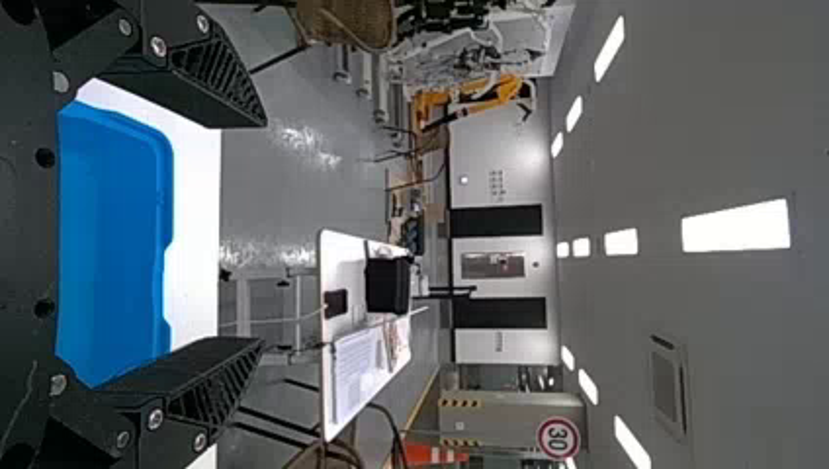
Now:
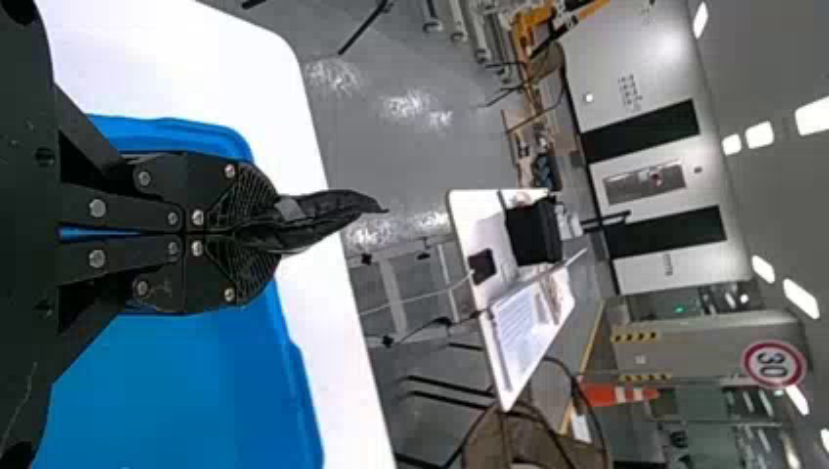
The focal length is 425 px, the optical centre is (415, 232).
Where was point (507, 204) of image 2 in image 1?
[370, 253]
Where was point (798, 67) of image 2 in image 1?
[611, 202]
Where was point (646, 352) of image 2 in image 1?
[465, 419]
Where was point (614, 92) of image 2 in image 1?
[485, 181]
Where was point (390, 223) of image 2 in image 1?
[254, 247]
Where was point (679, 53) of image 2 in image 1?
[538, 165]
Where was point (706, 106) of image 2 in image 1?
[551, 213]
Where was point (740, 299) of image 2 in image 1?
[548, 382]
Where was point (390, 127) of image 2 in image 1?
[279, 156]
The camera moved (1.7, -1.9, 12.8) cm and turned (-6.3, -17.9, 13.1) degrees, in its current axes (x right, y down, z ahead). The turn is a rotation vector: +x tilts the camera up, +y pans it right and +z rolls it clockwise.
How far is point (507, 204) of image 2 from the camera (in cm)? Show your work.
In image 1: (370, 253)
Lens distortion: small
Without the rotation = (370, 253) rotated by (6.3, 17.9, -13.1) degrees = (504, 201)
Disparity in x = 504 - 507 = -3 px, too small to triangulate
Depth by eye: about 150.0 cm
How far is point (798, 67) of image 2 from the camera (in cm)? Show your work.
In image 1: (611, 202)
Lens distortion: small
Without the rotation = (611, 202) rotated by (6.3, 17.9, -13.1) degrees = (790, 69)
Disparity in x = 790 - 798 = -8 px, too small to triangulate
Depth by eye: about 403.5 cm
